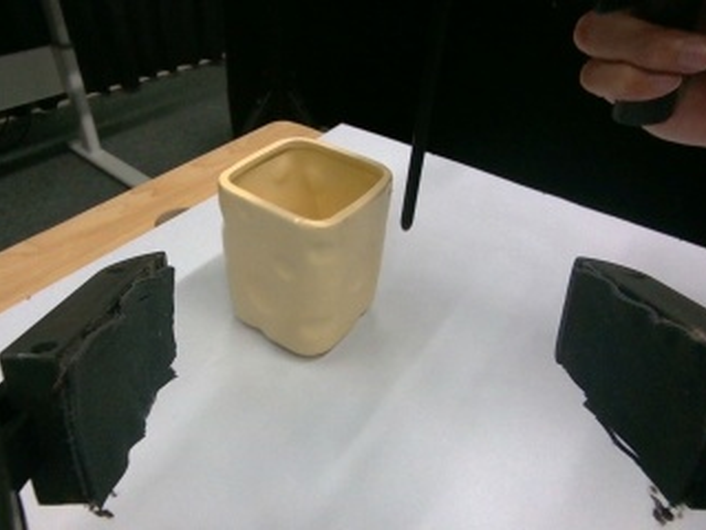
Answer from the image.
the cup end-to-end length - 13.6cm
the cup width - 9.6cm
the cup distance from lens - 25.4cm
